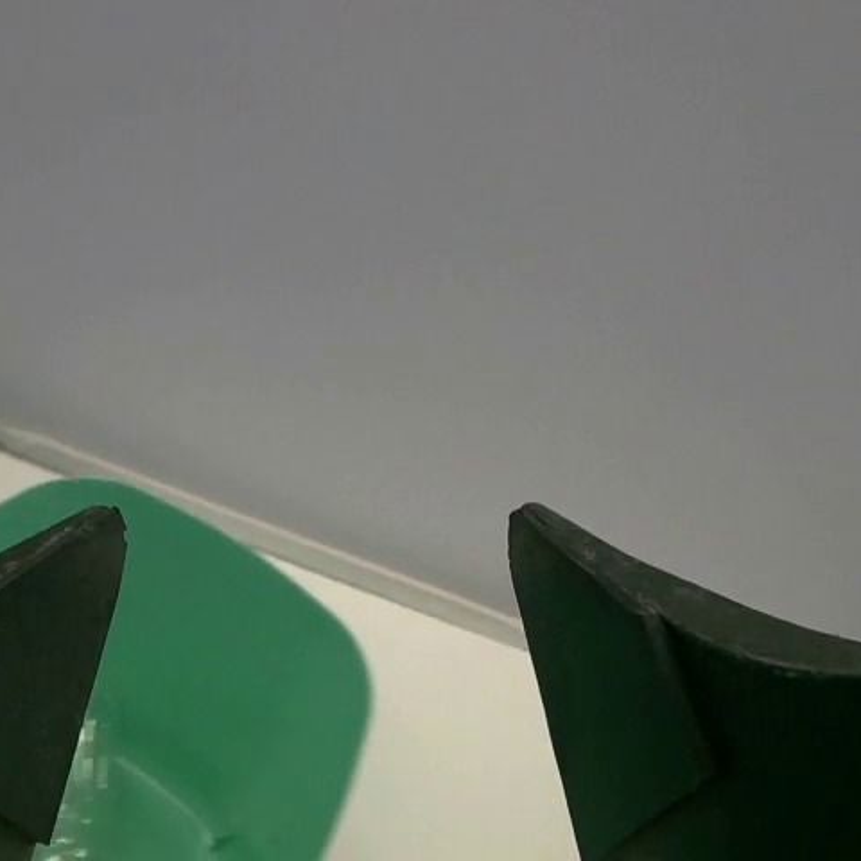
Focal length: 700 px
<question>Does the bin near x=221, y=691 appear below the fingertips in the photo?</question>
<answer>yes</answer>
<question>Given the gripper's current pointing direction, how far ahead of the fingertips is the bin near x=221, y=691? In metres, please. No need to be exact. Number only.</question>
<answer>0.07</answer>
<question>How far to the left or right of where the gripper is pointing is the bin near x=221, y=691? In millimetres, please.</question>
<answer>left 66</answer>
